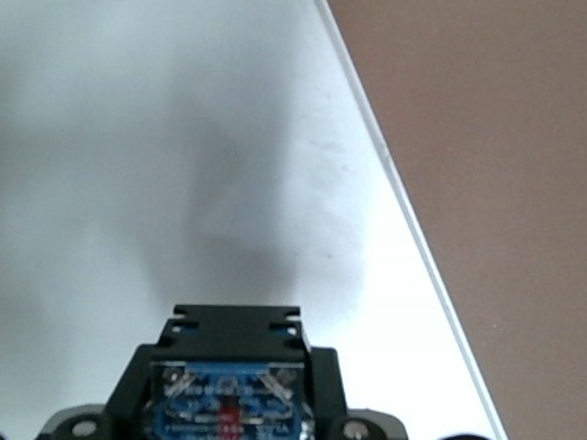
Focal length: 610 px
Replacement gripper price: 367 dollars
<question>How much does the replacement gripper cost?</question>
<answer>The replacement gripper costs 367 dollars.</answer>
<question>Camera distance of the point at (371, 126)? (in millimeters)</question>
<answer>279 mm</answer>
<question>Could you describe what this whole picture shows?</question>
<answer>A black device with a clear window showing a blue circuit board pokes in at the bottom of the view. Behind it is a shiny pale surface with soft, blurry shadows and a straight, slanting edge. Beyond that edge is a plain brown area.</answer>
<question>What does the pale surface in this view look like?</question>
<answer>It's a smooth, glossy white or silvery surface with blurry reflections or shadows on it.</answer>
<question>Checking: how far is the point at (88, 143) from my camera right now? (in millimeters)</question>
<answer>224 mm</answer>
